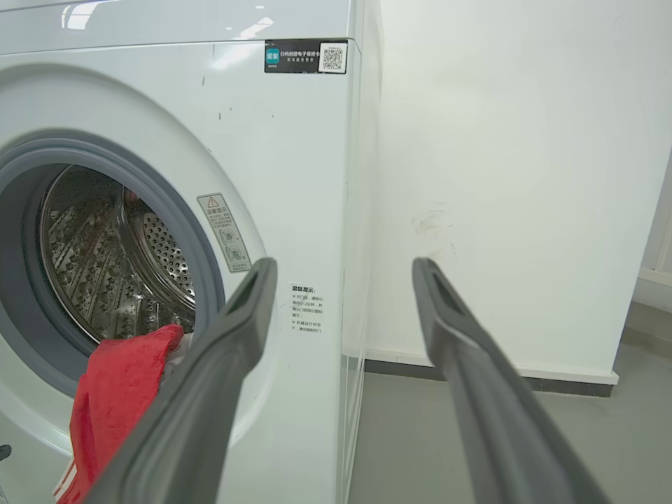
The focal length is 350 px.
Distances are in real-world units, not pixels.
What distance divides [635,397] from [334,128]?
1.181 metres

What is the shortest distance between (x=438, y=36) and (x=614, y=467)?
1052 millimetres

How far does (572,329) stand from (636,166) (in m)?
0.432

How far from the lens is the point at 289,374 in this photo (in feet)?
1.157

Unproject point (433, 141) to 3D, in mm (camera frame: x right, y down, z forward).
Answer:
(244, -277, 860)

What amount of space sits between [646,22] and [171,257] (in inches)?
45.45

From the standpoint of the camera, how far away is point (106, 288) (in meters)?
0.710

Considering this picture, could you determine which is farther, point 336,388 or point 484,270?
point 484,270

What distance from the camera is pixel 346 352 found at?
0.374m

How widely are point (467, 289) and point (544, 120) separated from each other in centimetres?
45.7

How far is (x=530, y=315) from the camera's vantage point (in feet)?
3.002

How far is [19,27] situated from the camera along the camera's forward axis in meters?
0.308

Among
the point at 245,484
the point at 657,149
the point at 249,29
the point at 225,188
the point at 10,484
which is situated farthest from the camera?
the point at 657,149

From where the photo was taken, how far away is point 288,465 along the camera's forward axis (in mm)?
390

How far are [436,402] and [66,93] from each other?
979 millimetres

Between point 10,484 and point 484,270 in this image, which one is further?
point 484,270

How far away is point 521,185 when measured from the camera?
84.2cm

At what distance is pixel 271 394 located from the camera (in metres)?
0.363

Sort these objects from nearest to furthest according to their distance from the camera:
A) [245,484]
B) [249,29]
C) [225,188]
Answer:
[249,29]
[225,188]
[245,484]

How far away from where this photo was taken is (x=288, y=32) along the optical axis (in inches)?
10.60

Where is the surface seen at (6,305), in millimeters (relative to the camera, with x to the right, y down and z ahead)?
(-428, 70, 433)

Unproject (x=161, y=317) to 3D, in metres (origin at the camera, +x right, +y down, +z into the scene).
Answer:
(-0.373, 0.140, 0.733)

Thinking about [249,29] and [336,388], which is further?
[336,388]
